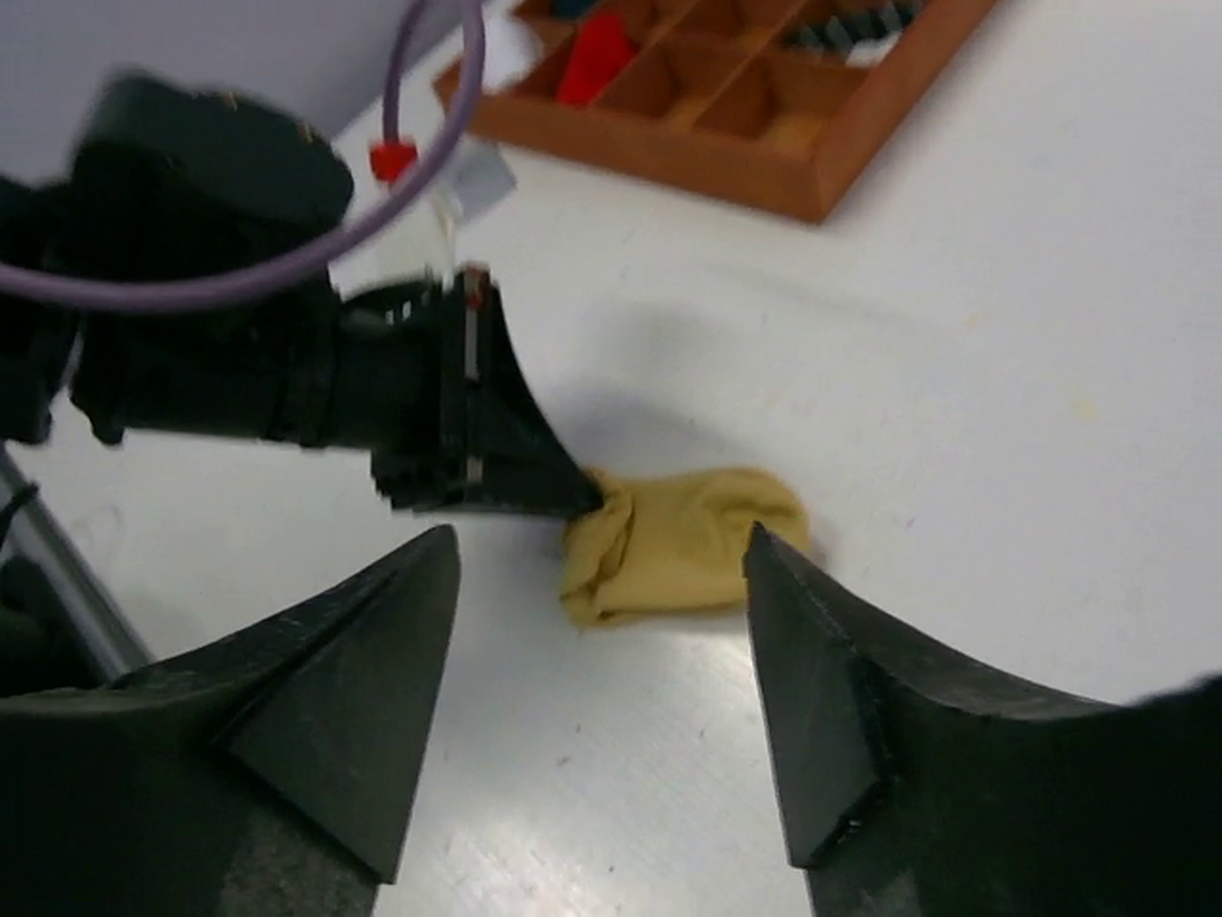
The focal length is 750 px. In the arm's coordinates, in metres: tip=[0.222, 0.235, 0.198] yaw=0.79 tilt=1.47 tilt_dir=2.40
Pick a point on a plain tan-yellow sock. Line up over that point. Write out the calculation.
Plain tan-yellow sock: at (663, 545)
Where the gripper would land: (772, 753)
Gap right in the image ≈ -0.038 m
Gap up in the image ≈ 0.091 m
Image right, in the arm's axes = (cos(yaw), sin(yaw)) = (cos(0.79), sin(0.79)) = (0.704, 0.710)
Image up, in the arm's axes = (-sin(yaw), cos(yaw)) = (-0.710, 0.704)
Move = gap right × image right + gap up × image up = -0.038 × (0.704, 0.710) + 0.091 × (-0.710, 0.704) = (-0.091, 0.037) m
New position = tip + move = (0.222, 0.235) + (-0.091, 0.037) = (0.131, 0.272) m
Length of the move = √((-0.091)² + 0.037²) = 0.098 m
Lined up to begin with (within 0.02 m)? 0.098 ≥ 0.02, so no
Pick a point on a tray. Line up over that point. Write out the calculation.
Tray: at (718, 113)
Where the gripper would land: (772, 753)
Gap right in the image ≈ 0.011 m, after correcting for the viewing angle (in raw pixels, the point is left of the landing spot)
Gap up in the image ≈ 0.378 m
Image right, in the arm's axes = (cos(yaw), sin(yaw)) = (cos(0.79), sin(0.79)) = (0.704, 0.710)
Image up, in the arm's axes = (-sin(yaw), cos(yaw)) = (-0.710, 0.704)
Move = gap right × image right + gap up × image up = 0.011 × (0.704, 0.710) + 0.378 × (-0.710, 0.704) = (-0.261, 0.274) m
New position = tip + move = (0.222, 0.235) + (-0.261, 0.274) = (-0.039, 0.509) m
Length of the move = √((-0.261)² + 0.274²) = 0.378 m
Lined up to begin with (within 0.02 m)? 0.378 ≥ 0.02, so no
